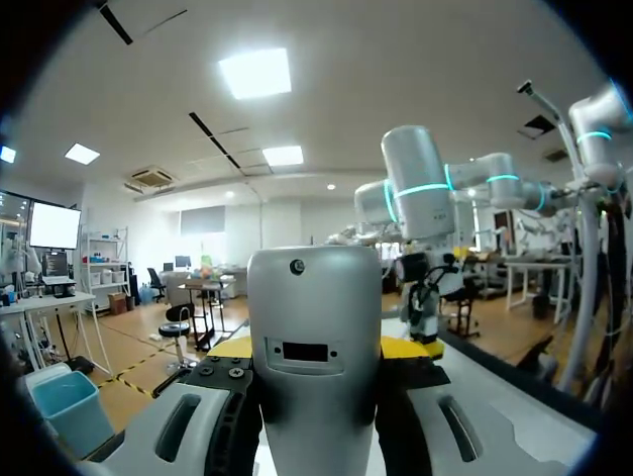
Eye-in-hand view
**Question:** Report the point-to-point distance between the surface at (188,131) and the surface at (463,231).
**Answer:** 5.51m

**Question:** What's the depth to the surface at (188,131)?
**Answer:** 2.15m

**Question:** Please tell me the depth of the surface at (290,102) as seen from the camera.
**Answer:** 2.01m

**Question:** What's the distance from my viewpoint to the surface at (457,129)?
**Answer:** 2.27m

**Question:** The surface at (160,270): more than 1.8m from the lens or not?
**Answer:** yes

**Question:** How far would I have to move to get from the surface at (457,129) to the surface at (290,102) in a straight line?
**Answer:** 2.30m

